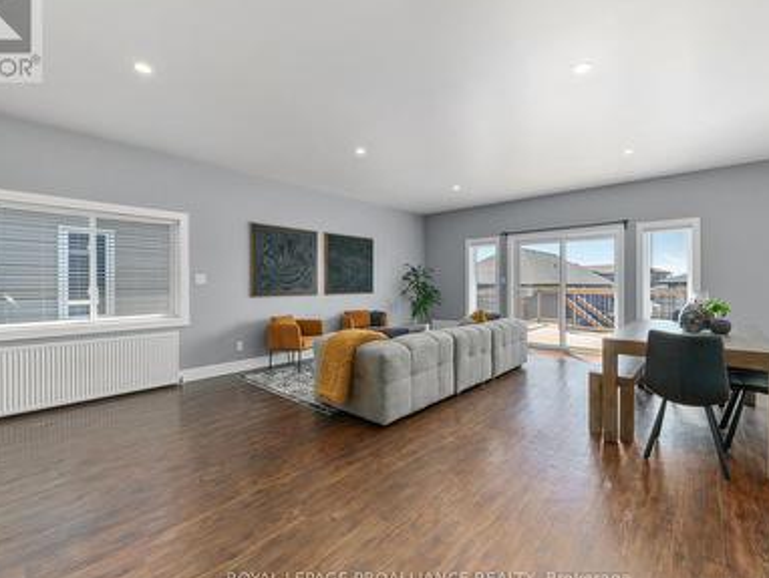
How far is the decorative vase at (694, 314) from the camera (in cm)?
289.7
